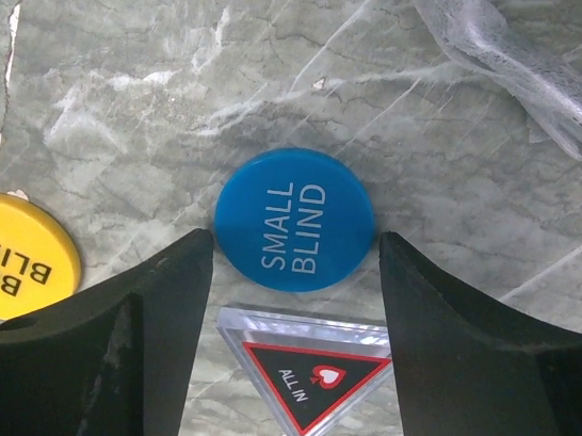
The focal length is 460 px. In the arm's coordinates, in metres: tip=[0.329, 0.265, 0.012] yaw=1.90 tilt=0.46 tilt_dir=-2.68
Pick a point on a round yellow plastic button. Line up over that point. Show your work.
Round yellow plastic button: at (2, 258)
Where the gripper would land: (293, 239)
Error right in the image ≈ -0.098 m
Error up in the image ≈ -0.010 m
Image right, in the arm's axes = (cos(yaw), sin(yaw)) = (cos(1.90), sin(1.90)) = (-0.323, 0.946)
Image up, in the arm's axes = (-sin(yaw), cos(yaw)) = (-0.946, -0.323)
Move = error right · image right + error up · image up = -0.098 · (-0.323, 0.946) + (-0.010) · (-0.946, -0.323) = (0.041, -0.089) m
Goal = tip + move = (0.329, 0.265) + (0.041, -0.089) = (0.370, 0.176) m
Distance to move = √(0.041² + (-0.089)²) = 0.098 m
Lined up already (within 0.02 m)? 0.098 ≥ 0.02, so no
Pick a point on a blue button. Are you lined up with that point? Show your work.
Blue button: at (294, 215)
Where the gripper would land: (293, 239)
Error right in the image ≈ 0.001 m
Error up in the image ≈ 0.009 m
Image right, in the arm's axes = (cos(yaw), sin(yaw)) = (cos(1.90), sin(1.90)) = (-0.323, 0.946)
Image up, in the arm's axes = (-sin(yaw), cos(yaw)) = (-0.946, -0.323)
Move = error right · image right + error up · image up = 0.001 · (-0.323, 0.946) + 0.009 · (-0.946, -0.323) = (-0.009, -0.002) m
Goal = tip + move = (0.329, 0.265) + (-0.009, -0.002) = (0.320, 0.263) m
Distance to move = √((-0.009)² + (-0.002)²) = 0.009 m
Lined up (within 0.02 m)? 0.009 < 0.02, so yes
